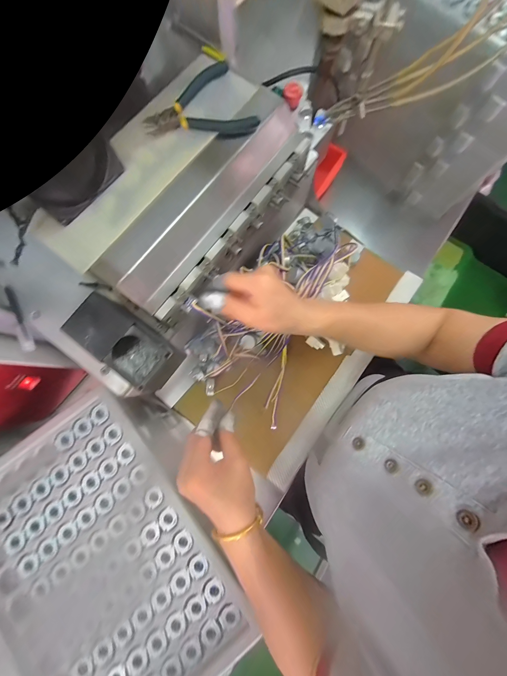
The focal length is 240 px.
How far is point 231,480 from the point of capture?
23.9cm

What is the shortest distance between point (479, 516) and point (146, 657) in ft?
1.418

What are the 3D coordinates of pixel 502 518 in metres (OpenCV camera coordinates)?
(0.149, 0.108, 0.146)

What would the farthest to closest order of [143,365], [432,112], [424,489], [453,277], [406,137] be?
[453,277], [406,137], [432,112], [143,365], [424,489]

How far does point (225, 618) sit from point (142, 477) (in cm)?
20.8

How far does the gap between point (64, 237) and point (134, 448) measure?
287 millimetres

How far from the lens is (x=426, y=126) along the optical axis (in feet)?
1.404

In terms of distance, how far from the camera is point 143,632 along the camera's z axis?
0.315m

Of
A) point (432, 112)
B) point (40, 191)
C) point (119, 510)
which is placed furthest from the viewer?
point (432, 112)

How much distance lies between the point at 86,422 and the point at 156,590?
24.5cm

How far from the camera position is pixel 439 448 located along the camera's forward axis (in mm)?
195

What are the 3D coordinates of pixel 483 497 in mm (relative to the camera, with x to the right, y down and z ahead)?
(156, 108, 164)

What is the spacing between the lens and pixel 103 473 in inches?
13.82

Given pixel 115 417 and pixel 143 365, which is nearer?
pixel 143 365

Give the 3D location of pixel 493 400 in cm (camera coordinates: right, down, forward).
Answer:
(18.0, 4.7, 18.3)

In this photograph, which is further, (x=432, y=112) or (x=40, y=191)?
(x=432, y=112)

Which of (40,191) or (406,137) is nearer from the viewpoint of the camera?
(40,191)

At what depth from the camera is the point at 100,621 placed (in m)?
0.323

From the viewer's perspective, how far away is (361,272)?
489 mm

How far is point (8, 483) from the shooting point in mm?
351

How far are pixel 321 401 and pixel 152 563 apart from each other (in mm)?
335

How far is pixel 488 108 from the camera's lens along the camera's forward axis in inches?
14.08

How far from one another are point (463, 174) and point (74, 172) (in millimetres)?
606
